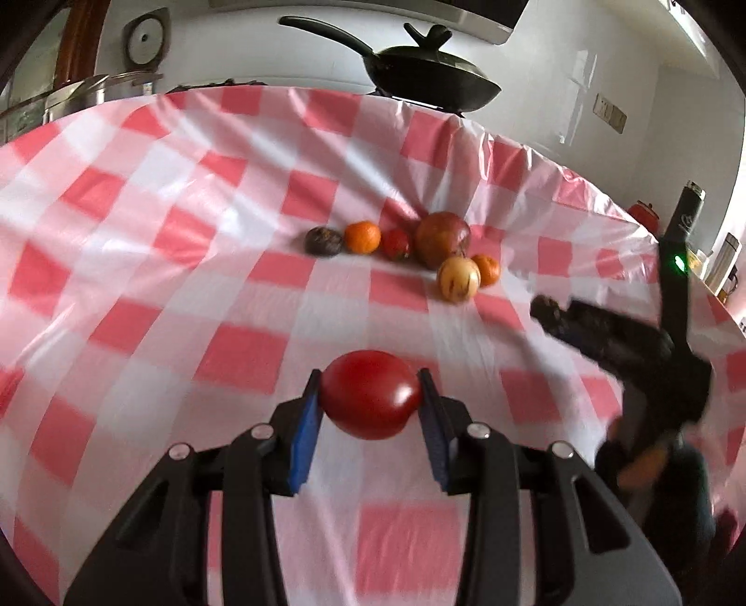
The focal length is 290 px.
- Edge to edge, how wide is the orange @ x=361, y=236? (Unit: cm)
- 3.9 cm
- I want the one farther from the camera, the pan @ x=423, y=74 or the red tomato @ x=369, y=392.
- the pan
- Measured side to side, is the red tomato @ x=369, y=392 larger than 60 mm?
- nope
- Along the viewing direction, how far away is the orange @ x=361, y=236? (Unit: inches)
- 11.6 in
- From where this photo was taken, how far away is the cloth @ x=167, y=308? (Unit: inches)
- 7.6 in
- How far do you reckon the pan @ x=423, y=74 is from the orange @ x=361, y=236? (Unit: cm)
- 37.5 cm
